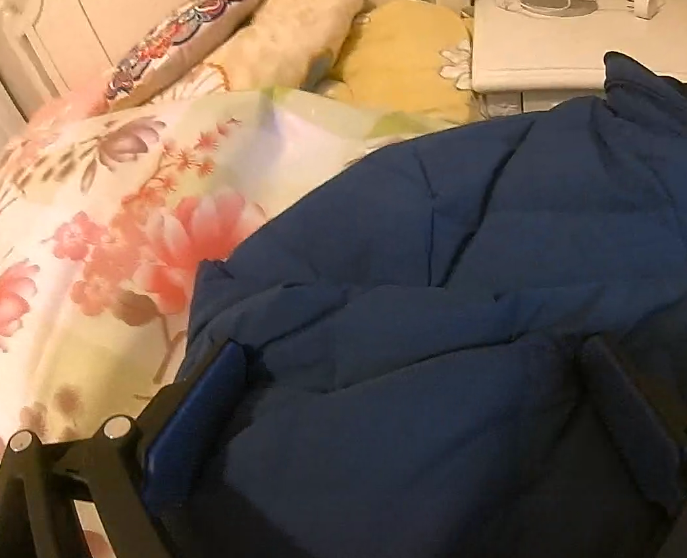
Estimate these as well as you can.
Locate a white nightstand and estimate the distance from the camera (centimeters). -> [598, 39], 46.3 centimetres
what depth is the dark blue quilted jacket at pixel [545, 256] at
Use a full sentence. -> The depth of the dark blue quilted jacket at pixel [545, 256] is 13.4 centimetres.
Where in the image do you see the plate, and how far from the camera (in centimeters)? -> There isn't a plate in this view.
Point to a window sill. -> The camera can't see the window sill from here.
